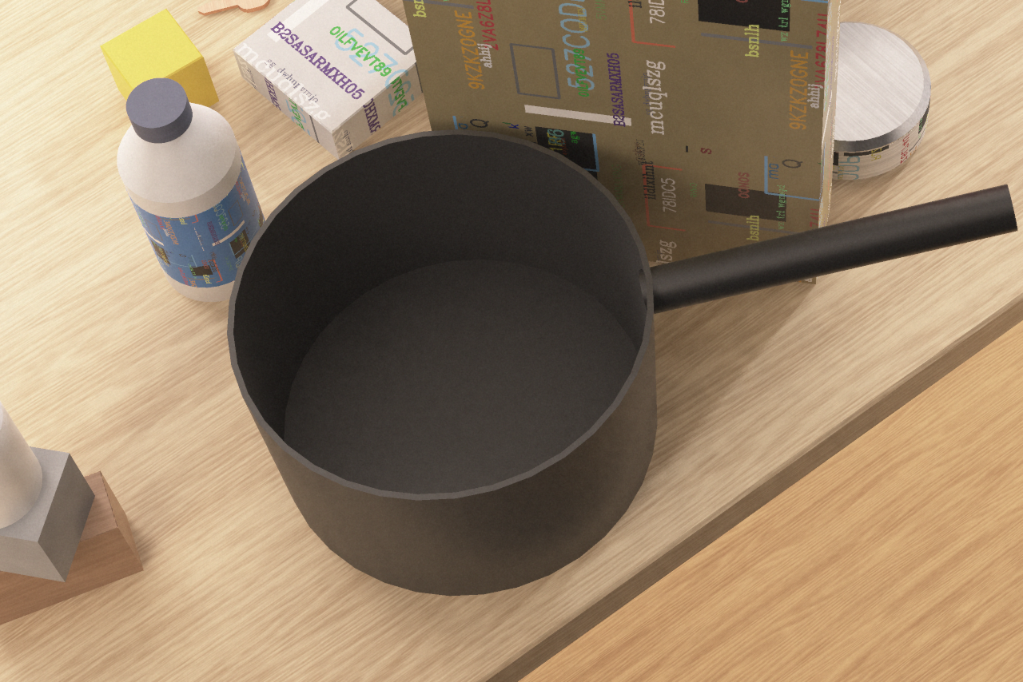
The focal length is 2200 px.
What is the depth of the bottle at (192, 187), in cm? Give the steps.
Real span ≈ 6.0 cm
Opposite edges: (136, 212), (245, 164)
Span in pixels = √((245 - 136)² + (212 - 164)²) = 119 px
Distance = focal length · real span / span in pixels = 2200 · 6.0 / 119 = 110.9 cm
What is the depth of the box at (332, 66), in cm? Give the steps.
Real span ≈ 8.2 cm
Opposite edges: (280, 110), (394, 15)
Span in pixels = √((394 - 280)² + (110 - 15)²) = 148 px
Distance = focal length · real span / span in pixels = 2200 · 8.2 / 148 = 121.9 cm
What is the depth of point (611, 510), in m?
1.068
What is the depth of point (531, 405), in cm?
112.0
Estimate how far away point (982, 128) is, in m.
1.181
